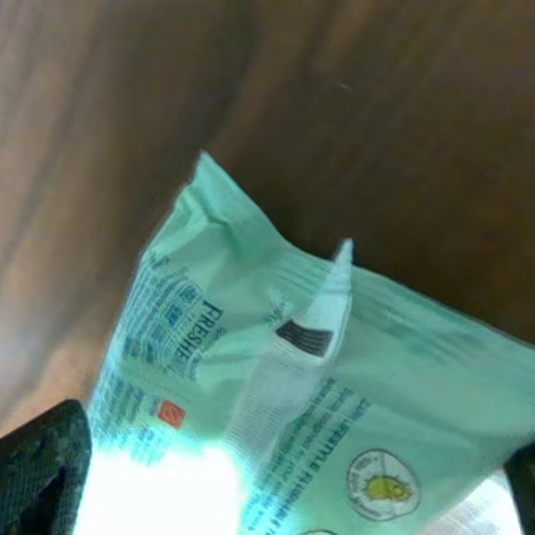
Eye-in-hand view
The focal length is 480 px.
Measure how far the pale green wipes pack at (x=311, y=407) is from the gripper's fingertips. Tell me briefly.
Straight-line range from the fingertips to the pale green wipes pack at (x=311, y=407): 1.1 cm.
